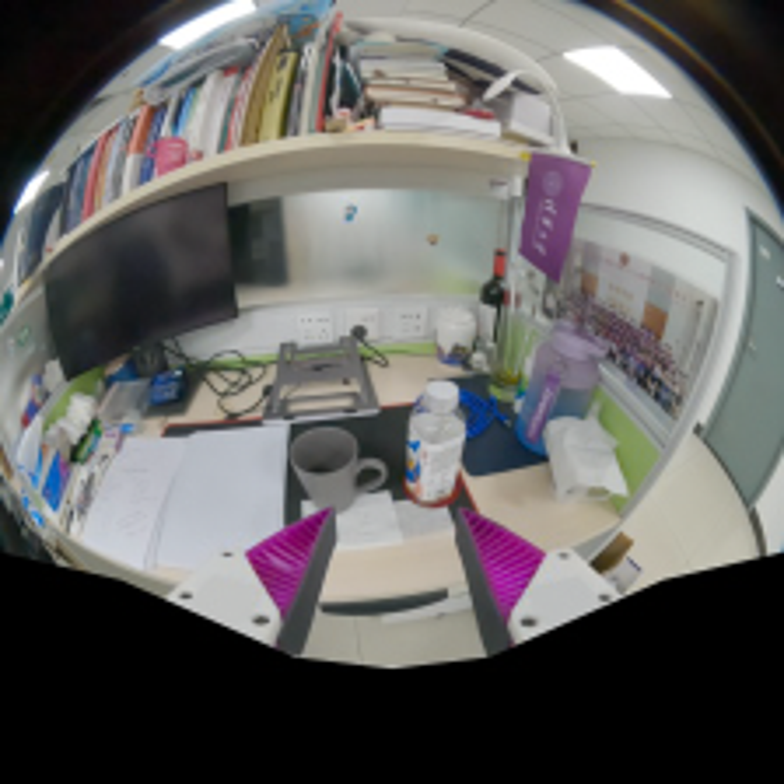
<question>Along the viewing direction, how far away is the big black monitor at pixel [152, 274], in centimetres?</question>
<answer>45.4 centimetres.</answer>
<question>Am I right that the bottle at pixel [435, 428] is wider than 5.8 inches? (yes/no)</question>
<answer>No.</answer>
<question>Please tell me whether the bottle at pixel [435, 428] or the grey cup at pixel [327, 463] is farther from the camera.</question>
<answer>The grey cup.</answer>
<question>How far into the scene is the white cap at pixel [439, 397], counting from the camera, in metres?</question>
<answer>0.322 metres.</answer>
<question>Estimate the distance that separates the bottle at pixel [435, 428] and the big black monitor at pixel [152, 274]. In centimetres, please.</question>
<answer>64.1 centimetres.</answer>
